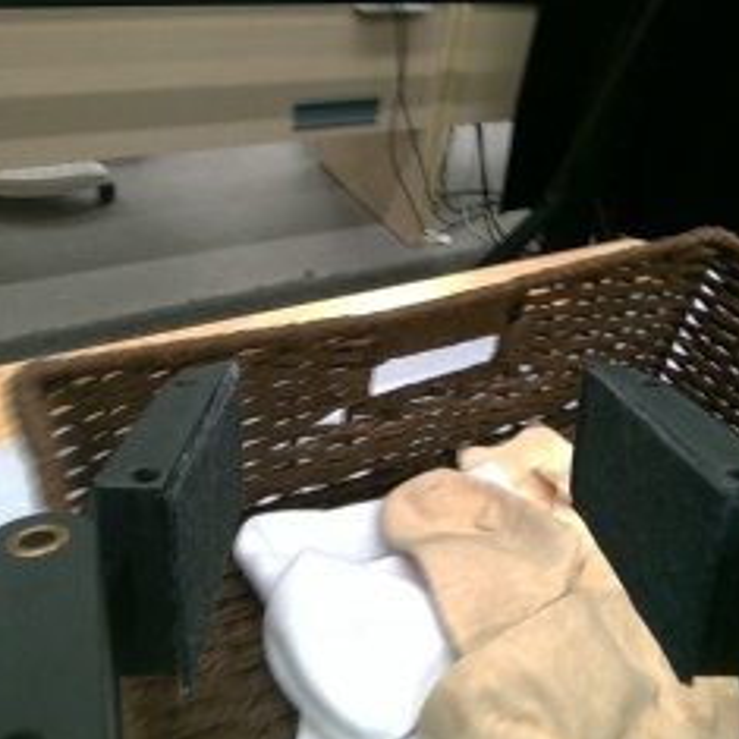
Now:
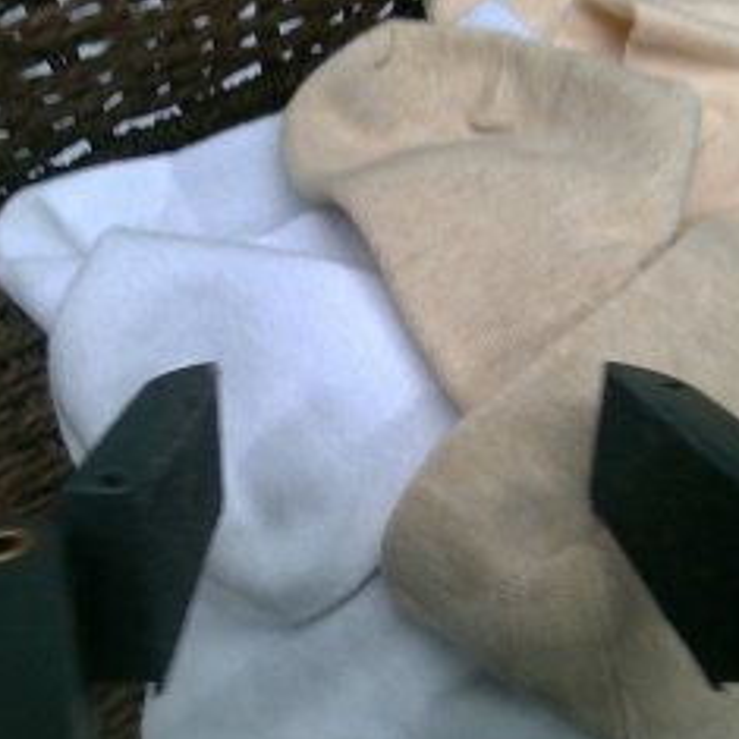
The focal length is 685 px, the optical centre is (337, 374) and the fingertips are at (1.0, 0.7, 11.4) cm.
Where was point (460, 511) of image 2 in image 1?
[459, 695]
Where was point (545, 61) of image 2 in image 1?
[513, 501]
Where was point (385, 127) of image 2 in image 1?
[433, 518]
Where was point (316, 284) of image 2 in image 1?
[398, 591]
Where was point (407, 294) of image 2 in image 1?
[441, 602]
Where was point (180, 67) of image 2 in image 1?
[338, 462]
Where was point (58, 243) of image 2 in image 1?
[267, 548]
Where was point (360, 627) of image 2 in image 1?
out of view
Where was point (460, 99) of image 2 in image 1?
[472, 510]
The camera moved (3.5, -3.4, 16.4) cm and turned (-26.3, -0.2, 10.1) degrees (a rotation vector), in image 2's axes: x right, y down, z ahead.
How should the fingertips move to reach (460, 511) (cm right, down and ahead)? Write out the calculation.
Match in image 1: (459, 695)
Lens distortion: small
With the camera's turn undone = (459, 695) rotated by (26.3, 0.2, -10.1) degrees = (474, 338)
Parallax in y = 338 - 511 = -173 px
Pixels from centre = 338 - 374 = -36 px
Depth = (focal length * move down - pixels from centre * move ahead) / parallax = (685 * (-3.4) - (-36) * 16.4) / (-173) = (-2329 - (-590.4)) / (-173) = -1738.6 / (-173) = 10.0 cm
Right of the camera = (x - centre x) * depth / focal length = (460 - 337) * 10.0 / 685 = 1.8 cm
Down from the camera = (y - centre y) * depth / focal length = (511 - 374) * 10.0 / 685 = 2.0 cm
From the fingertips = (right, down, depth) - fingertips = (1.8, 2.0, 10.0) - (1.0, 0.7, 11.4) = (0.8, 1.3, -1.4) cm
Between the fingers? yes
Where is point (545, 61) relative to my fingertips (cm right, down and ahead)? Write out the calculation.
Match in image 1: (513, 501)
Lens distortion: small
With the camera's turn undone = (513, 501) rotated by (26.3, 0.2, -10.1) degrees = (513, 147)
Parallax in y = 147 - 61 = 86 px
Pixels from centre = 147 - 374 = -227 px
Depth = (focal length * move down - pixels from centre * move ahead) / parallax = (685 * (-3.4) - (-227) * 16.4) / 86 = (-2329 - (-3722.8)) / 86 = 1393.8 / 86 = 16.2 cm
Right of the camera = (x - centre x) * depth / focal length = (545 - 337) * 16.2 / 685 = 4.9 cm
Down from the camera = (y - centre y) * depth / focal length = (61 - 374) * 16.2 / 685 = -7.4 cm
From the fingertips = (right, down, depth) - fingertips = (4.9, -7.4, 16.2) - (1.0, 0.7, 11.4) = (3.9, -8.1, 4.8) cm
Between the fingers? no
